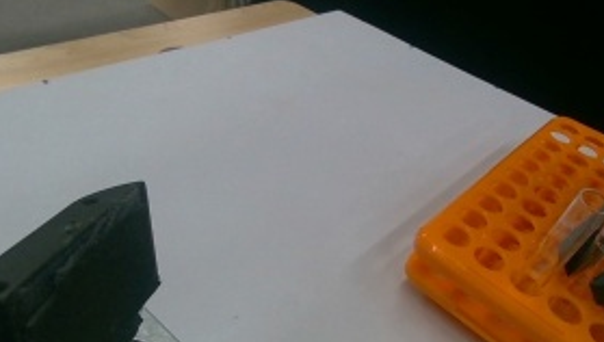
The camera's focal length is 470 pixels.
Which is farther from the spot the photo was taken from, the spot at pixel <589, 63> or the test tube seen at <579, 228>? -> spot at pixel <589, 63>
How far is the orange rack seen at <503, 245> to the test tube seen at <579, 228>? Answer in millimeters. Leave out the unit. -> 77
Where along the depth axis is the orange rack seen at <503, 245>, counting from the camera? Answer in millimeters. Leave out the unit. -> 274
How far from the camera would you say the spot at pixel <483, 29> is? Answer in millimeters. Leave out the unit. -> 1156
